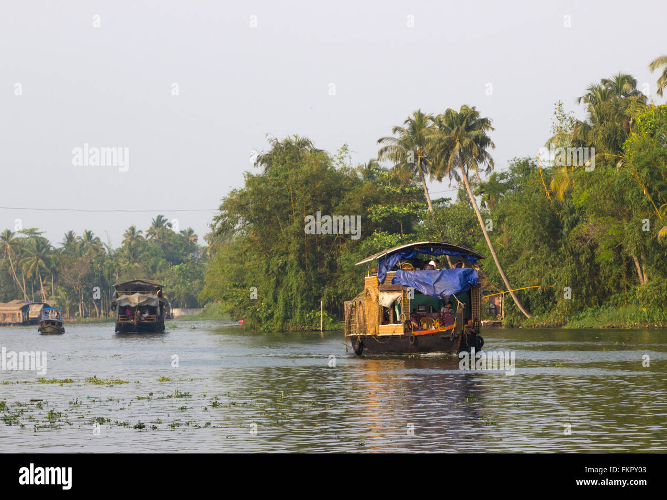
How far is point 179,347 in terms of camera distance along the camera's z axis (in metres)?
48.7

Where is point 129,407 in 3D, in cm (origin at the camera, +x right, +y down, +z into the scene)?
(-496, 385, 1953)

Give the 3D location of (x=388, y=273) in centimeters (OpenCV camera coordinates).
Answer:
(244, 106, 3563)

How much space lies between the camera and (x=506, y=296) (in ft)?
209

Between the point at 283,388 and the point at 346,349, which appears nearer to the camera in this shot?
the point at 283,388

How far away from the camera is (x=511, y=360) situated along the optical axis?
32132mm

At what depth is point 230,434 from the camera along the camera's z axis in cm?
1531

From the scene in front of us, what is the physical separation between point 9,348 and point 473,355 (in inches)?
1362

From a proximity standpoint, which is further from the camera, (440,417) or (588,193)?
(588,193)

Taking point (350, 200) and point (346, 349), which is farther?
point (350, 200)

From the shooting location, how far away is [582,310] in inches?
2280

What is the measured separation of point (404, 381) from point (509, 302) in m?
40.2

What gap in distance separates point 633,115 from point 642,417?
1634 inches

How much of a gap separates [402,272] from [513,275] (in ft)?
101

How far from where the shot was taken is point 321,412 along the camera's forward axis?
18328mm

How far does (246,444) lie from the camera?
14241 millimetres

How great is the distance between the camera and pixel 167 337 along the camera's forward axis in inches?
2522

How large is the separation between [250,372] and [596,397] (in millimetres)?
13898

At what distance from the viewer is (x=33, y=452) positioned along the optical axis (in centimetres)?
1381

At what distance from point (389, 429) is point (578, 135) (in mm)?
48715
